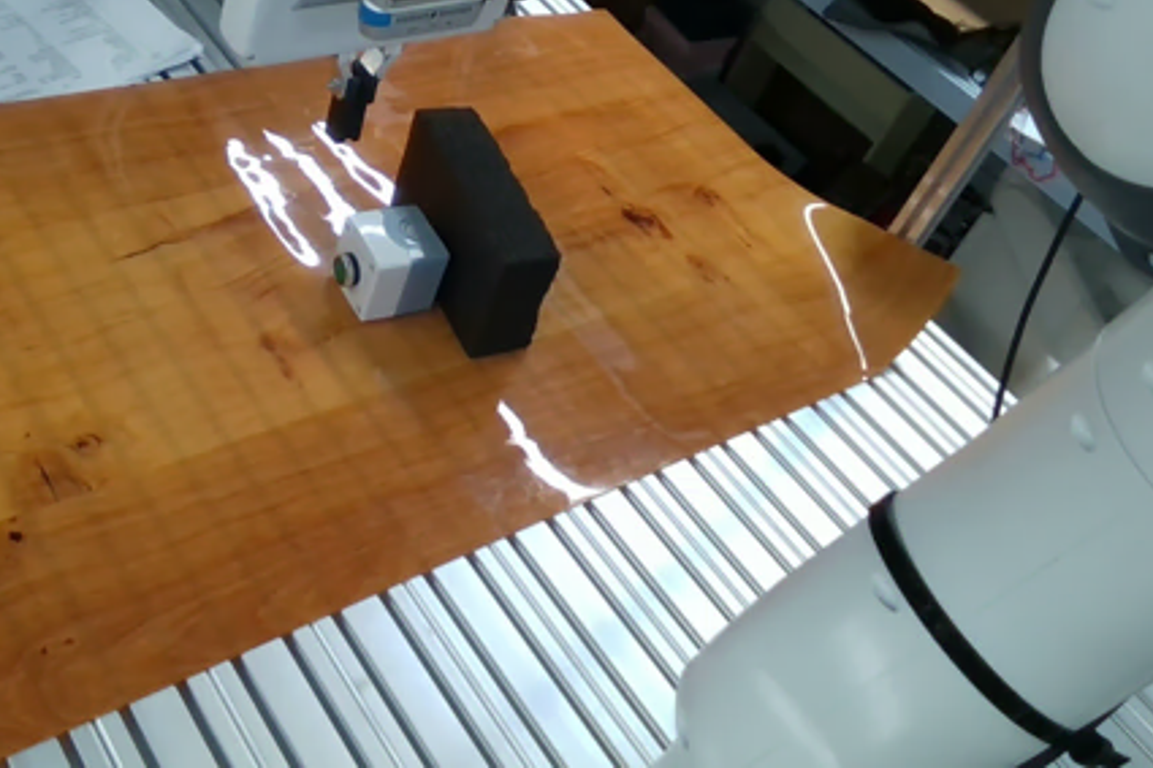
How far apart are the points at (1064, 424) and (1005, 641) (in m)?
0.086
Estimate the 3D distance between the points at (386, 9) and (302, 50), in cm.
6.2
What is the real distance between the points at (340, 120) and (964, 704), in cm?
54.6
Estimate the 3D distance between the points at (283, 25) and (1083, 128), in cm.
51.0
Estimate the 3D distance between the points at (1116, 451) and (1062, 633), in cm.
7.7
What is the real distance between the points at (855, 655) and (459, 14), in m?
0.499
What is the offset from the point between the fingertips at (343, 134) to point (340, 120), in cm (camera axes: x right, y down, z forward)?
0.0, -0.7, -2.3
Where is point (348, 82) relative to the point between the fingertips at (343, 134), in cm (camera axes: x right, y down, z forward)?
0.7, -2.9, -4.7
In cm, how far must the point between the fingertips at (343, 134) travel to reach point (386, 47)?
8.2
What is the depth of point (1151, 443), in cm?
39.6
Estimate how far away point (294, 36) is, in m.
0.762
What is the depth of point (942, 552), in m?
0.471
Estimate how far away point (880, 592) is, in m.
0.486
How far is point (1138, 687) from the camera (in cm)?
45.3
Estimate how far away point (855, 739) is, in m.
0.474
